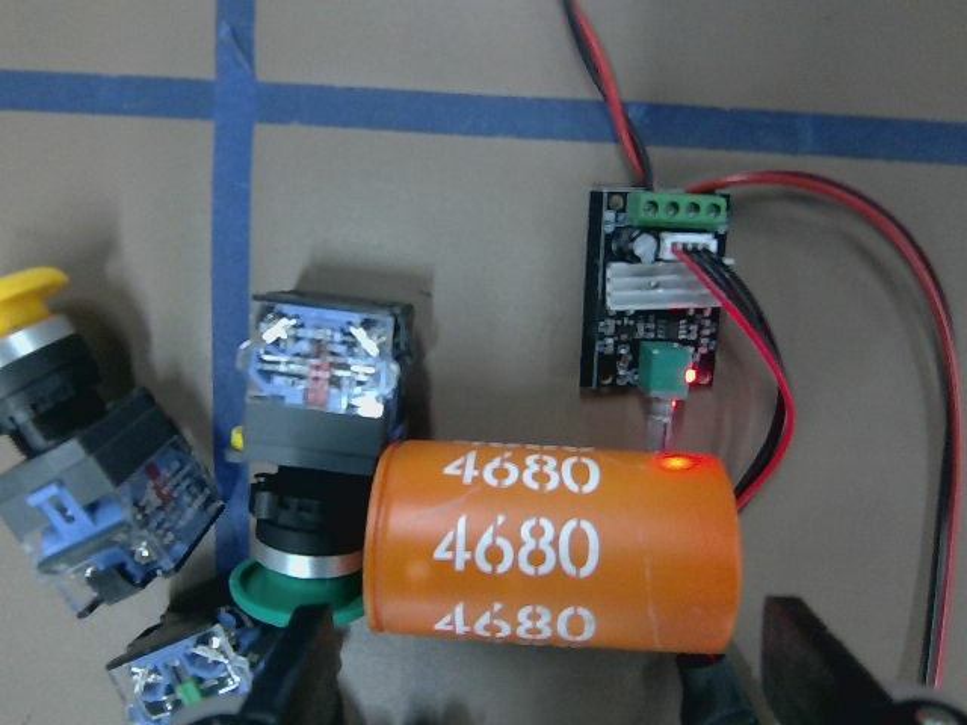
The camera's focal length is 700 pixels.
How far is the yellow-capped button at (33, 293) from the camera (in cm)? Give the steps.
Actual size ≈ 1.3 cm
Endpoints: (33, 268), (33, 322)
Size in pixels = 322 − 268 = 54 px
Depth = focal length × actual size / size in pixels = 700 × 1.3 / 54 = 16.9 cm
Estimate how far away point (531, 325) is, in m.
0.18
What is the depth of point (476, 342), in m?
0.18
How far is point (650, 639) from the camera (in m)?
0.15
